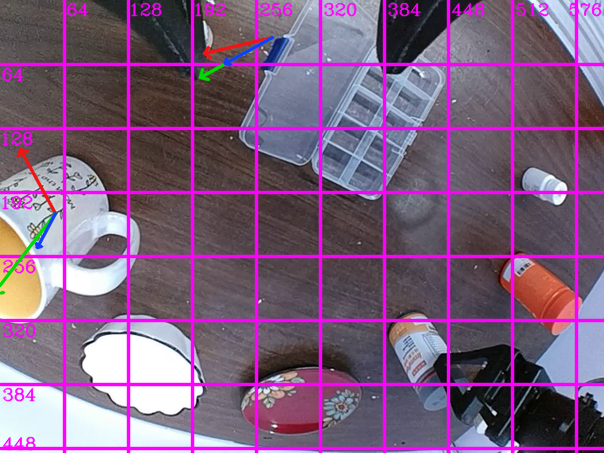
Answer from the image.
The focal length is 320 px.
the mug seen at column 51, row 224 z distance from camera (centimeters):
15.7
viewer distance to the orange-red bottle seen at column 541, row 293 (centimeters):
28.0
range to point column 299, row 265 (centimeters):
30.1
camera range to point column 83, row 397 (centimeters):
35.2
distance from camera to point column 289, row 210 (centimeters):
27.7
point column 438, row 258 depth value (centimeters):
32.3
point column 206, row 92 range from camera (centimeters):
22.5
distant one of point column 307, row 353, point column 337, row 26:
point column 307, row 353
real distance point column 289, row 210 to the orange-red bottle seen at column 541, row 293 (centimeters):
29.2
